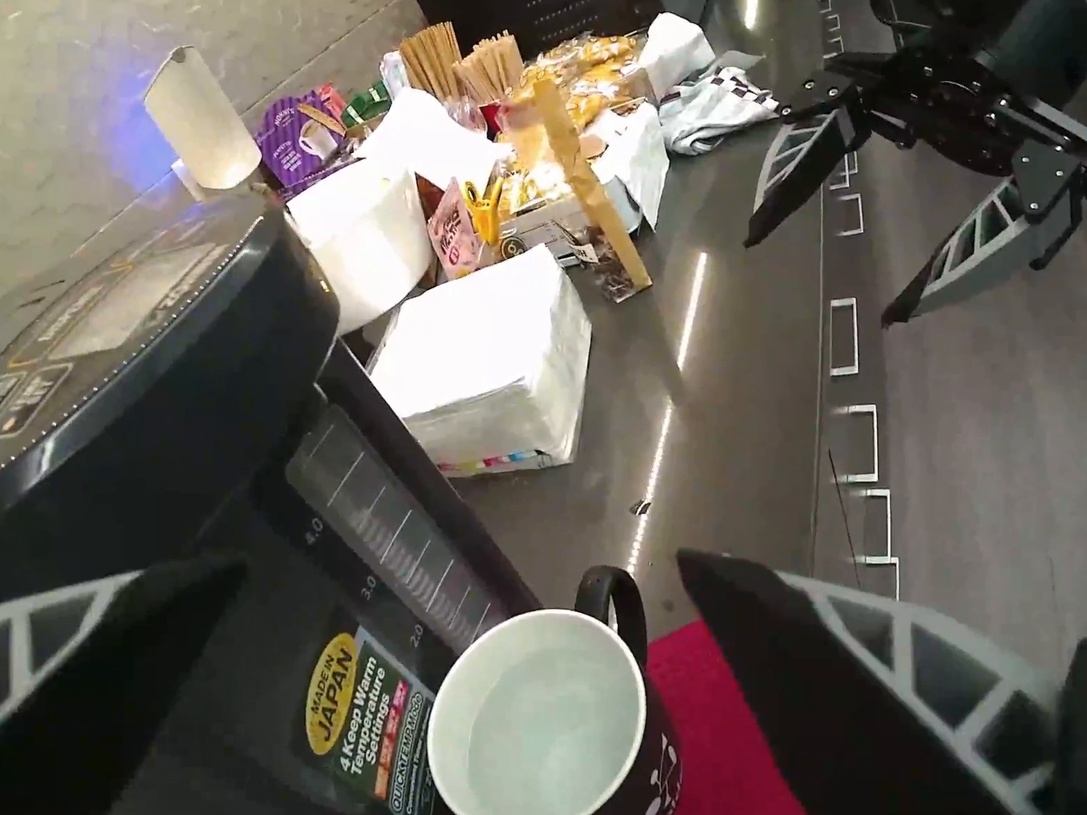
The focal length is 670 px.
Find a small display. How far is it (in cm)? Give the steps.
Pixel: (156, 284)
Endpoints: (61, 358), (204, 245)
Span in the image = √((204 − 61)² + (358 − 245)²) = 182 px
Physical span ≈ 4.7 cm
Distance from the camera = focal length × physical span / span in the image = 670 × 4.7 / 182 = 17.3 cm
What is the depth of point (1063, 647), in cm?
90.9
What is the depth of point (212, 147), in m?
0.698
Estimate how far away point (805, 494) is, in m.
0.406
